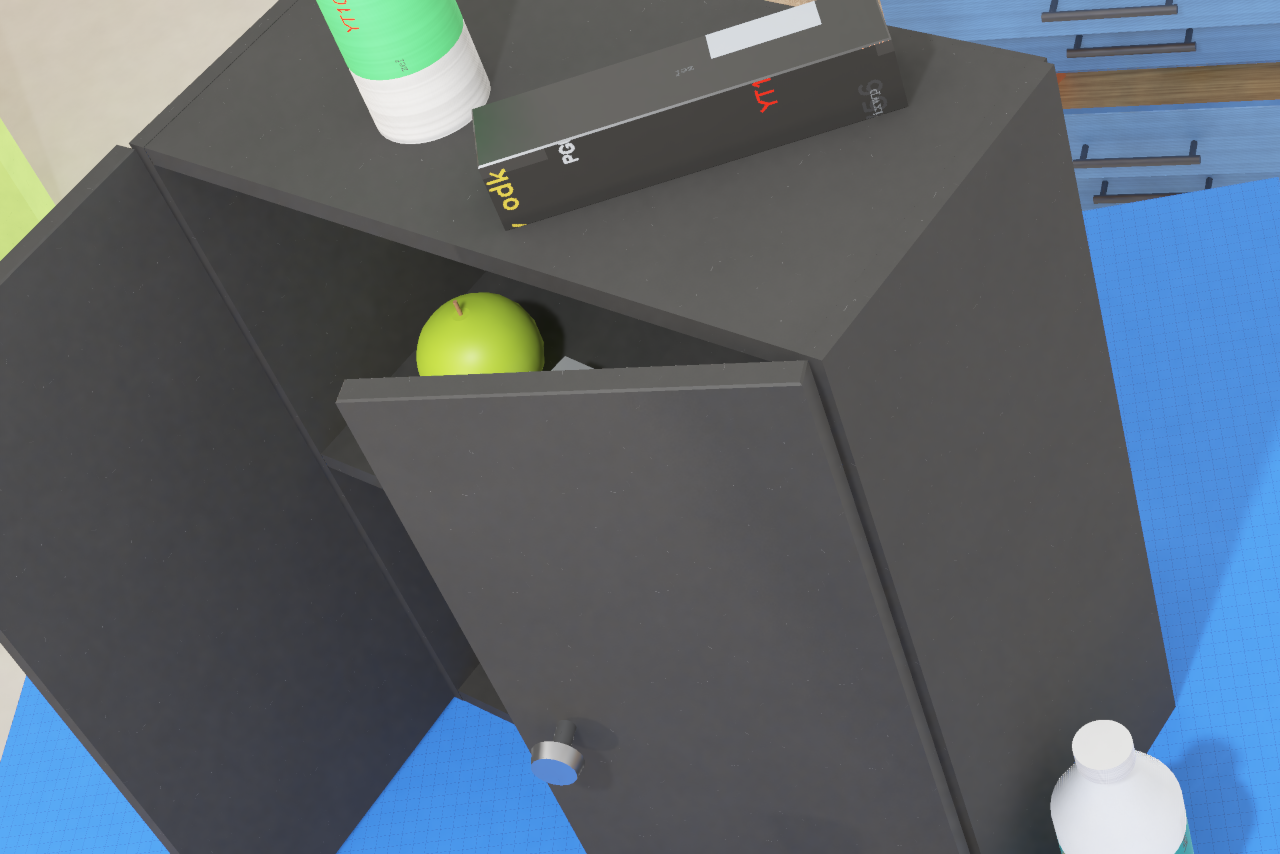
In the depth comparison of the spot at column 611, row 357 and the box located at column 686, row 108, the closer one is the box located at column 686, row 108.
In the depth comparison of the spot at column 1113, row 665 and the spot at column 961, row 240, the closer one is the spot at column 961, row 240.
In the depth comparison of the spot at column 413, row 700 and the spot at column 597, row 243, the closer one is the spot at column 597, row 243.
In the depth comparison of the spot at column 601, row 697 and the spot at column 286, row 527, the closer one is the spot at column 601, row 697.
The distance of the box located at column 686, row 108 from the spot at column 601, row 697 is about 303 mm.
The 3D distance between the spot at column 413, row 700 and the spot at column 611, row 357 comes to 299 mm.
